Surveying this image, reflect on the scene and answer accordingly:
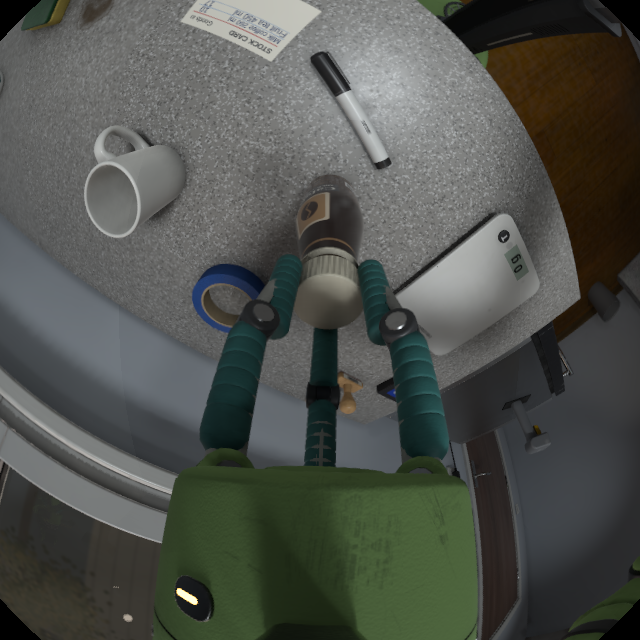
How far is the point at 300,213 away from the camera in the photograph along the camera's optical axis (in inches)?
7.15

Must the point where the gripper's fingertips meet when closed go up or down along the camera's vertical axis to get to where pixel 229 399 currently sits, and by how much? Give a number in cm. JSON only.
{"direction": "down", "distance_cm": 3.1}

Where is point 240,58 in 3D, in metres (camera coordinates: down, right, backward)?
(-0.256, -0.078, -0.147)

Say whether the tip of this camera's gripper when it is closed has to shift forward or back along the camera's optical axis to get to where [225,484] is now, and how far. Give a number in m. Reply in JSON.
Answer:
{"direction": "back", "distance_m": 0.095}

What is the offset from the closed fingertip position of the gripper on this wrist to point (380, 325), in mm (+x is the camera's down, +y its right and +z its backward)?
(12, 17, 41)

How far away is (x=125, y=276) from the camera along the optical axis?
33.7 cm

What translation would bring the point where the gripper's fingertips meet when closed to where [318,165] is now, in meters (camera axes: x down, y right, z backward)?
(-0.151, -0.006, -0.104)

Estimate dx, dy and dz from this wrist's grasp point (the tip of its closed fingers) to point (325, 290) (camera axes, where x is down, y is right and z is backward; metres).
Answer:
(-0.003, -0.002, 0.009)

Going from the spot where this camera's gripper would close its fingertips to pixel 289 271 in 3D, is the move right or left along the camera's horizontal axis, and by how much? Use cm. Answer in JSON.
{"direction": "left", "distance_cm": 1.8}

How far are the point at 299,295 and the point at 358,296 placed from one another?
2.8 cm

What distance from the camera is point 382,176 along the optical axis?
9.34 inches

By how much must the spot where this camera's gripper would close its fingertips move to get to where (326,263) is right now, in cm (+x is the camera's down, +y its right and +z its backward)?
(-1.7, -0.1, 0.8)

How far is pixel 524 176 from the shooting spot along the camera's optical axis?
205mm

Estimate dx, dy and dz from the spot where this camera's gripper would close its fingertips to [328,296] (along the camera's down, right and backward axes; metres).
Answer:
(-0.001, 0.000, 0.007)

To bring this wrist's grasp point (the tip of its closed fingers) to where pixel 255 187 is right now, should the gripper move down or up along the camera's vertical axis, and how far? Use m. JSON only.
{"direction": "up", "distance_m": 0.136}

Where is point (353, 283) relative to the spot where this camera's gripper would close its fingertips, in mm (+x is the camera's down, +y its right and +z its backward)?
(-6, 11, 13)

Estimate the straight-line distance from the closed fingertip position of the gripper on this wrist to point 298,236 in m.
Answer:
0.066

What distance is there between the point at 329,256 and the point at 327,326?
0.037 meters

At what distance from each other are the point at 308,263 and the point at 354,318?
37 mm

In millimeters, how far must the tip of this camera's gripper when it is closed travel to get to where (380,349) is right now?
323
